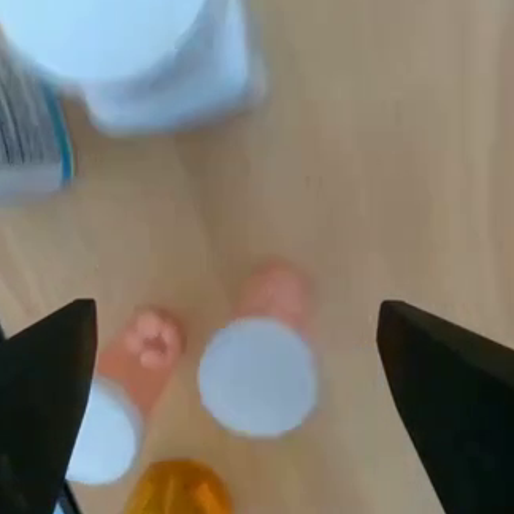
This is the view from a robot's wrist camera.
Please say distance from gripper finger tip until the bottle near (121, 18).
6.3 centimeters
